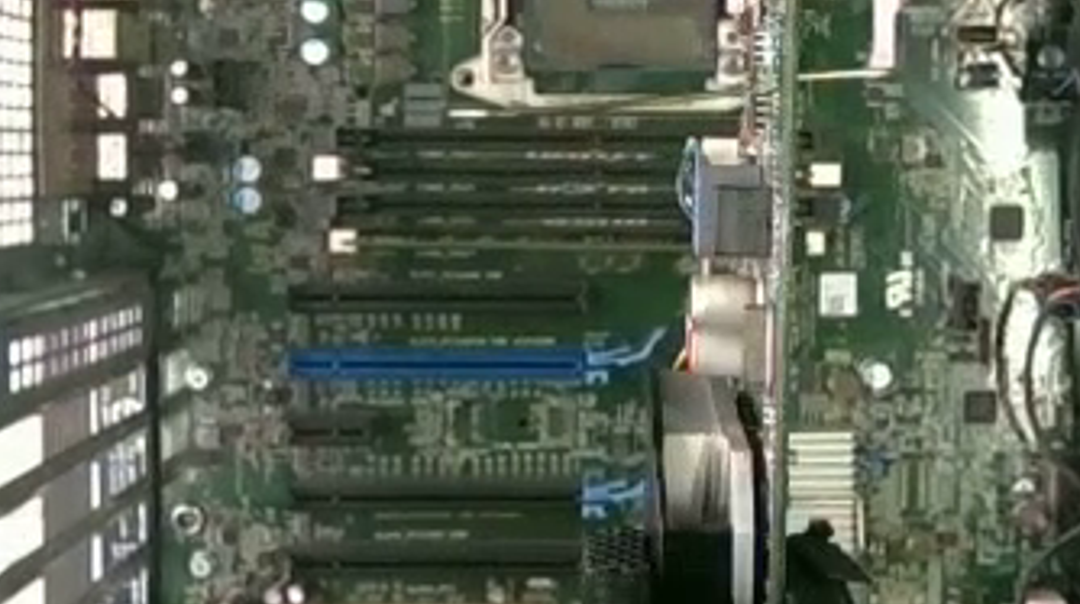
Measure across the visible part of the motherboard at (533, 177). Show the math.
Real span: about 28.6 cm
Opposite edges: (110, 213), (1041, 136)
Span in the image = sqrt((1041 - 110)^2 + (213 - 136)^2) = 934 px
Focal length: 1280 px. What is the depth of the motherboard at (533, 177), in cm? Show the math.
Depth = focal length * real span / span in the image = 1280 * 28.6 / 934 = 39.2 cm
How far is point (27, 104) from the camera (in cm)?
34.8
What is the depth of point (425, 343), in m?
0.392
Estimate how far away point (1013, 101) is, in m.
0.395
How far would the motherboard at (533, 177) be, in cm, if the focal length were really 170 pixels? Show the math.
Depth = focal length * real span / span in the image = 170 * 28.6 / 934 = 5.2 cm
